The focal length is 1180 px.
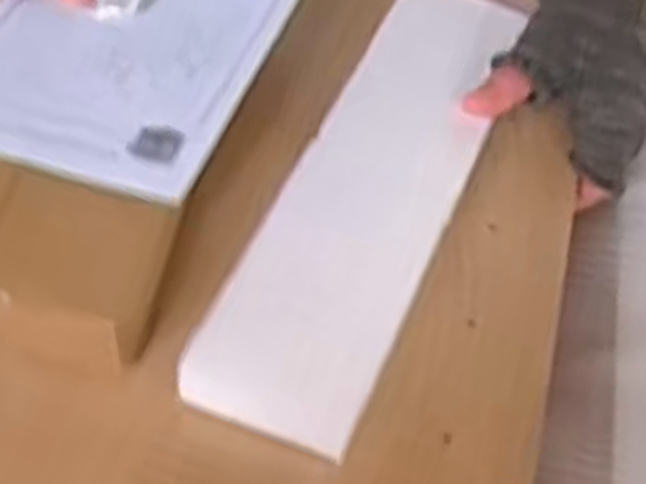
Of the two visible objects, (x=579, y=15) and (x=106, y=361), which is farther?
(x=579, y=15)

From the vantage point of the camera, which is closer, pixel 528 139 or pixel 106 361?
pixel 106 361

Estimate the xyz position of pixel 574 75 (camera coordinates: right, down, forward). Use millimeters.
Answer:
(130, -87, 615)

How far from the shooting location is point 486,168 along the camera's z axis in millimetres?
616

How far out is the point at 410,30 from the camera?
0.626 meters

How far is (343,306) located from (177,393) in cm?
8.8

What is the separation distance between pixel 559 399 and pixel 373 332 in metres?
0.116

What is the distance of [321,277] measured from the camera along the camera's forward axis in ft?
1.787

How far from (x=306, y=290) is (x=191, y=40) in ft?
0.479

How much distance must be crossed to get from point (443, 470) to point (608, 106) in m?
0.221

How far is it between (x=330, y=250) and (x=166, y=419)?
11.5 cm

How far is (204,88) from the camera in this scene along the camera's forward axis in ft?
1.863

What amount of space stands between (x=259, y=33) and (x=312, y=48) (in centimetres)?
7.6

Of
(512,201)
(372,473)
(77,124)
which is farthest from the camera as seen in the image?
(512,201)

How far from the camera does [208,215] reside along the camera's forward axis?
1.892 ft

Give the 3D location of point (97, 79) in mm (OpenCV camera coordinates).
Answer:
(-109, -79, 572)

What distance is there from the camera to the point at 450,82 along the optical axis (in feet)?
2.001

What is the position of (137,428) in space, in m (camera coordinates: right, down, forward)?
(-0.077, 0.077, 0.490)

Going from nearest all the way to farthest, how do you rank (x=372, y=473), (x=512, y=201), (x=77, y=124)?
(x=372, y=473) → (x=77, y=124) → (x=512, y=201)

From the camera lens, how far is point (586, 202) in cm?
61.3

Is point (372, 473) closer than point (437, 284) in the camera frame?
Yes

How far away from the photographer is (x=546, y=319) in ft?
1.804

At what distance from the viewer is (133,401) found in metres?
0.496
